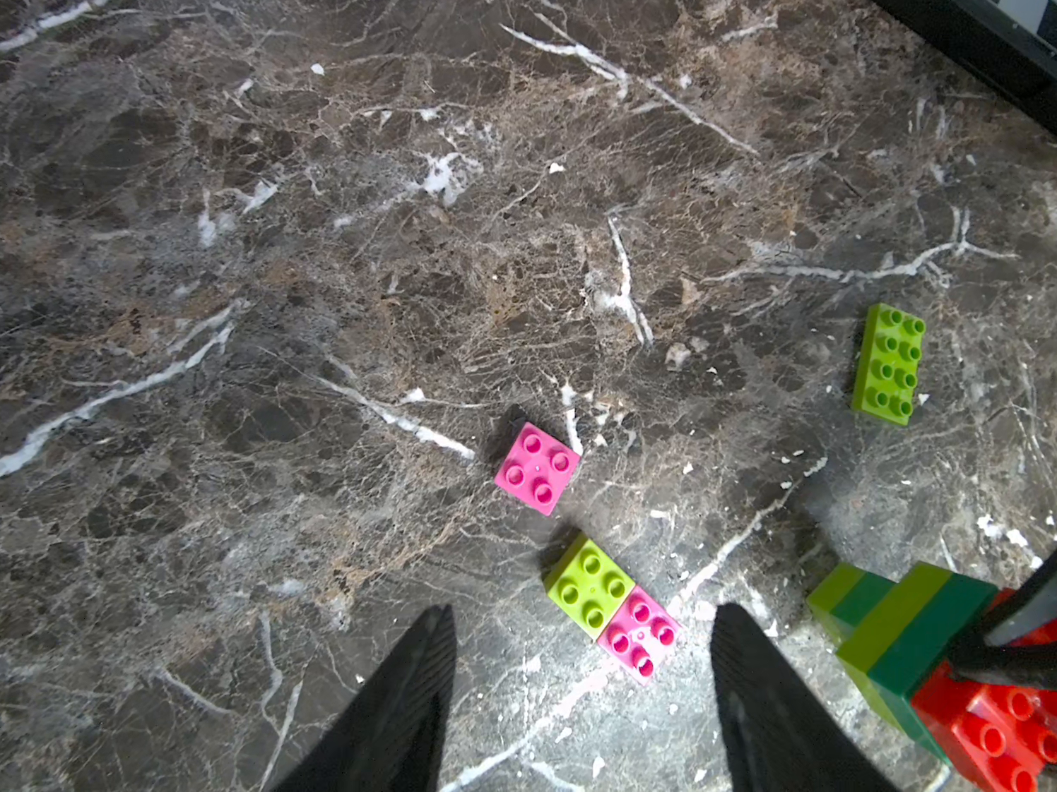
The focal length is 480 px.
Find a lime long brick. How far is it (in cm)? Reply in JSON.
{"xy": [888, 363], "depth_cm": 27.9}
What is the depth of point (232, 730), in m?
0.212
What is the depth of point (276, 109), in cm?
24.9
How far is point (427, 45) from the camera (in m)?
0.268
